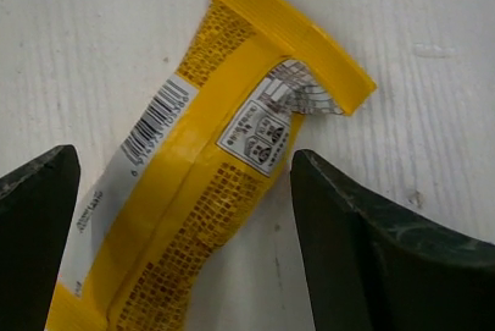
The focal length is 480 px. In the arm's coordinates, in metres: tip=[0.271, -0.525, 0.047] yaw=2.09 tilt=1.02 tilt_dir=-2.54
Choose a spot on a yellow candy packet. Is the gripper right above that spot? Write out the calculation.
Yellow candy packet: at (206, 149)
Going straight down, the gripper lands at: (182, 159)
Offset right in the picture ≈ 0.009 m
Offset up in the picture ≈ 0.003 m
Picture right, in the arm's axes = (cos(yaw), sin(yaw)) = (cos(2.09), sin(2.09)) = (-0.496, 0.868)
Picture up, in the arm's axes = (-sin(yaw), cos(yaw)) = (-0.868, -0.496)
Move = offset right × picture right + offset up × picture up = 0.009 × (-0.496, 0.868) + 0.003 × (-0.868, -0.496) = (-0.007, 0.006) m
Target = tip + move = (0.271, -0.525) + (-0.007, 0.006) = (0.264, -0.519) m
Distance to move = √((-0.007)² + 0.006²) = 0.009 m
Lined up (within 0.02 m)? 0.009 < 0.02, so yes
